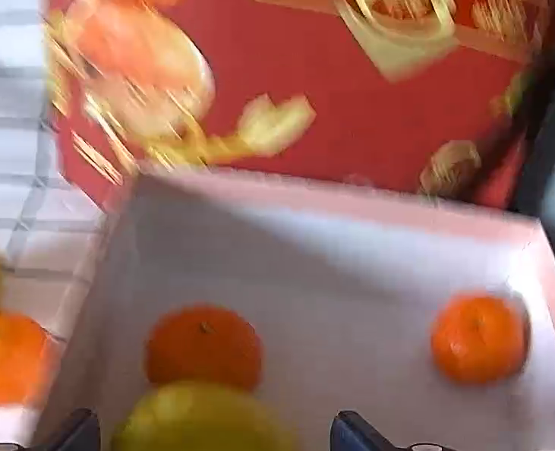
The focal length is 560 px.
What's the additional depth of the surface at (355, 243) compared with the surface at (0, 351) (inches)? 2.1
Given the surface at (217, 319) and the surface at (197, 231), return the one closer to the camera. surface at (217, 319)
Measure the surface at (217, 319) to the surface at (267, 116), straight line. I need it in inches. 3.4
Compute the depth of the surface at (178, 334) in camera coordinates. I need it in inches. 8.6
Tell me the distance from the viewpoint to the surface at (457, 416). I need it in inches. 9.6
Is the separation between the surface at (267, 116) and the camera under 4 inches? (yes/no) no
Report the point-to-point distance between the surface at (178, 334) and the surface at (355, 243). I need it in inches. 3.6
